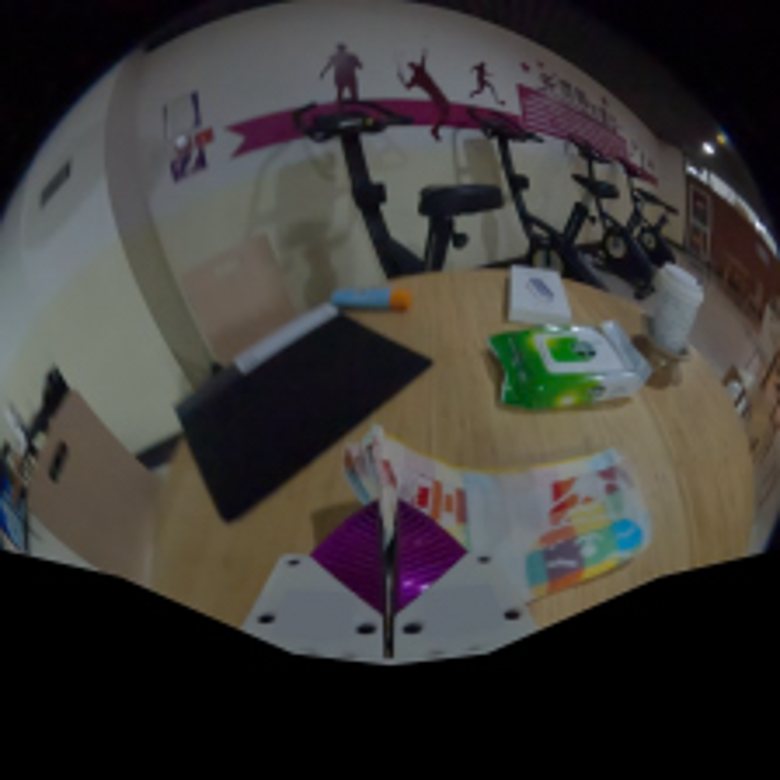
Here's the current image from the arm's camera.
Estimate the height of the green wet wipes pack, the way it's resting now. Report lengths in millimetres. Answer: 48 millimetres
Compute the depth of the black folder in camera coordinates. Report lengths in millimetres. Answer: 343 millimetres
